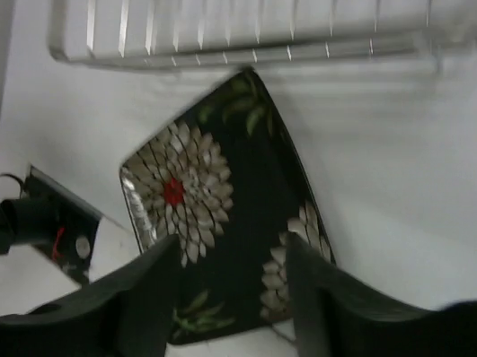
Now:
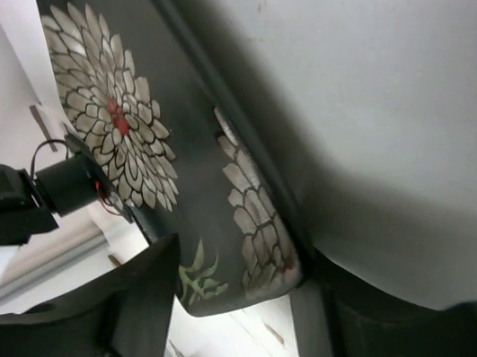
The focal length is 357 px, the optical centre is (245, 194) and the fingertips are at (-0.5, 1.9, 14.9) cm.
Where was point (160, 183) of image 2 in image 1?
[185, 244]
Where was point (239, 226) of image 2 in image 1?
[265, 284]
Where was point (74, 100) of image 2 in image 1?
[137, 168]
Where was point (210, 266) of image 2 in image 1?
[210, 308]
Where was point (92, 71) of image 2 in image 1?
[174, 160]
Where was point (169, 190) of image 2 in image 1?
[194, 251]
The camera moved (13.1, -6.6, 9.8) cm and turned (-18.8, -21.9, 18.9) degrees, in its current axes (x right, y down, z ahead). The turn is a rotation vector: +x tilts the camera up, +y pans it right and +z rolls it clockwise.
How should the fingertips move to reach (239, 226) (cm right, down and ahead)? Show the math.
Same point in image 1: (265, 284)
Lens distortion: small
Corrected for the turn = (265, 284) rotated by (18.8, 21.9, -18.9) degrees = (420, 132)
Disparity in x = 420 - 239 = 181 px
Pixels from centre = 420 - 245 = 175 px
Depth = (focal length * move right - pixels from centre * move ahead) / disparity = (357 * 13.1 - 175 * 9.8) / 181 = (4676.7 - 1715) / 181 = 2961.7 / 181 = 16.4 cm
Right of the camera = (x - centre x) * depth / focal length = (239 - 245) * 16.4 / 357 = -0.3 cm
Down from the camera = (y - centre y) * depth / focal length = (226 - 194) * 16.4 / 357 = 1.5 cm
Offset = (right, down, depth) - fingertips = (-0.3, 1.5, 16.4) - (-0.5, 1.9, 14.9) = (0.2, -0.4, 1.5) cm
Is that point where the fingertips would close? maybe
